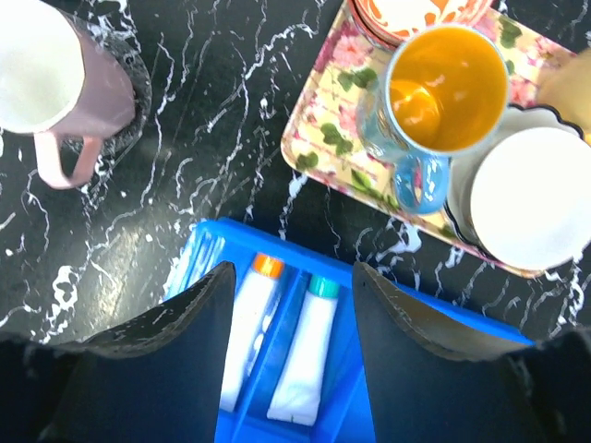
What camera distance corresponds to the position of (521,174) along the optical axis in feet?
0.953

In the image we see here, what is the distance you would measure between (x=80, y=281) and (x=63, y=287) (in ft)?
0.061

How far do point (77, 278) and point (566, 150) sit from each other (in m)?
0.457

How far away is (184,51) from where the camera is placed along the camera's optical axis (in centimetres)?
34.1

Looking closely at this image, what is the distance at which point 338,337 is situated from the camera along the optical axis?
36.9 centimetres

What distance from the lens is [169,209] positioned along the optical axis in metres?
0.354

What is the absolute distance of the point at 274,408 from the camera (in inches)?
14.26

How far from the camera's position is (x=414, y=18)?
31.7 cm

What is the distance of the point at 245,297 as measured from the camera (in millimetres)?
331

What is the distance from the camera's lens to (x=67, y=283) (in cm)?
35.6

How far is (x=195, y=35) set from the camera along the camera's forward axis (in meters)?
0.340

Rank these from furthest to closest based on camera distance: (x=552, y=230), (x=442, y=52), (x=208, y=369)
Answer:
1. (x=552, y=230)
2. (x=442, y=52)
3. (x=208, y=369)

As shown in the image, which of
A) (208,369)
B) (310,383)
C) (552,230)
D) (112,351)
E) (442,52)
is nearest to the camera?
(112,351)

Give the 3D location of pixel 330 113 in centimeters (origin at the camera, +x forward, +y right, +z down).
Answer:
(34.9, 3.0, -10.9)

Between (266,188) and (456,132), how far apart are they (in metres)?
0.177

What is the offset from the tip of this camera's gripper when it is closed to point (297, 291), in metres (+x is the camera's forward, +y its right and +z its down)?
(0.209, 0.000, 0.046)

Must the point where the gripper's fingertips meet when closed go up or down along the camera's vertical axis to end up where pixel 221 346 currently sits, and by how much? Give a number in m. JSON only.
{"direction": "down", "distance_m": 0.021}

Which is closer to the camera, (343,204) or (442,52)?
(442,52)

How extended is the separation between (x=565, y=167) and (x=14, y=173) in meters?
0.496

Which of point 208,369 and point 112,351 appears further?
point 208,369

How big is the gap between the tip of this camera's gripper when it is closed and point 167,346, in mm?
82

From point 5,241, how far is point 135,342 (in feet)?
1.241

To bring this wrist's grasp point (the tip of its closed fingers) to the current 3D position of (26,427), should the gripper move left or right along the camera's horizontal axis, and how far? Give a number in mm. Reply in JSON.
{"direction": "left", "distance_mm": 28}

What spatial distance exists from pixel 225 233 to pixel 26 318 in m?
0.249

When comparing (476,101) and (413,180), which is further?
(413,180)

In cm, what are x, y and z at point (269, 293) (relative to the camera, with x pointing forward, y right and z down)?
(33.2, -2.8, 6.3)

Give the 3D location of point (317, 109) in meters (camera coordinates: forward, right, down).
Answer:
(0.348, 0.017, -0.112)
